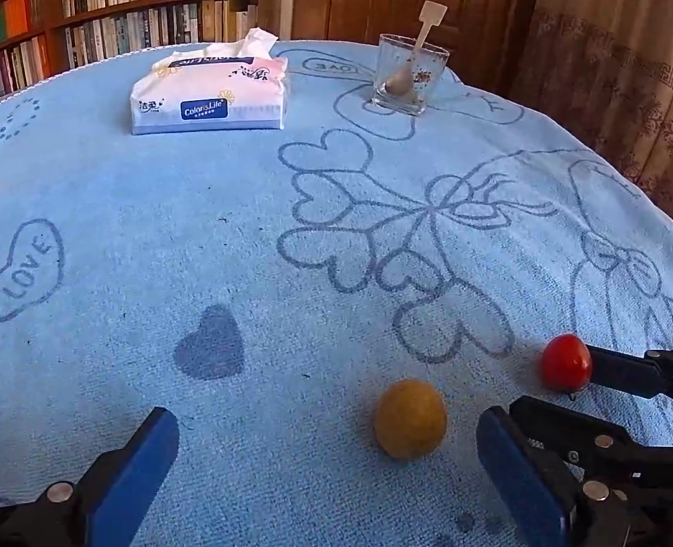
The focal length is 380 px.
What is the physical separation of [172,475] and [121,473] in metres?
0.048

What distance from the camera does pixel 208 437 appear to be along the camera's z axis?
0.123 m

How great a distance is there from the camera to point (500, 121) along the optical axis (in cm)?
37.6

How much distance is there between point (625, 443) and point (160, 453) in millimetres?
147

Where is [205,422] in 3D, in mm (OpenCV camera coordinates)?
(-48, 54, 127)

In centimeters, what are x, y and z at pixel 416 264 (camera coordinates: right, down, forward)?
(4.3, -0.5, 20.2)

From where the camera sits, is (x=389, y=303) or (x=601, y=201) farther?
(x=601, y=201)

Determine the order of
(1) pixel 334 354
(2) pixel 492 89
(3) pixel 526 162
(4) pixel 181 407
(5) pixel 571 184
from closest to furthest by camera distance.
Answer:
(4) pixel 181 407
(1) pixel 334 354
(5) pixel 571 184
(3) pixel 526 162
(2) pixel 492 89

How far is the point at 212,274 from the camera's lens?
18.0 cm

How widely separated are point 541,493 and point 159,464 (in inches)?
3.94

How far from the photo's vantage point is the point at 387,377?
151 millimetres

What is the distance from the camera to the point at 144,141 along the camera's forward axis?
263 millimetres

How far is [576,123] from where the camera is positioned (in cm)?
87.1

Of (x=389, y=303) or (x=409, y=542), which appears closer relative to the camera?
(x=409, y=542)

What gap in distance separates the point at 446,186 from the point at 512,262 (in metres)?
0.079

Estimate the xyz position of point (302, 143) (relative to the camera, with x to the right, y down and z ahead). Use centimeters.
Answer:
(-2.5, -9.8, 27.6)

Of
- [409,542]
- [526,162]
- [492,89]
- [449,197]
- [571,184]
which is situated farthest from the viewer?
[492,89]

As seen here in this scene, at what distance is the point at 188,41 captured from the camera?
1034 millimetres

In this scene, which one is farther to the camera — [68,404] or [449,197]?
[449,197]

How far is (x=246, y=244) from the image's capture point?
197mm

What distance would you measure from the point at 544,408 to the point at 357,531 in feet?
0.280

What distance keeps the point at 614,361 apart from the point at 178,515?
0.195 m

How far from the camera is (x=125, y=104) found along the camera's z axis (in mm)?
312
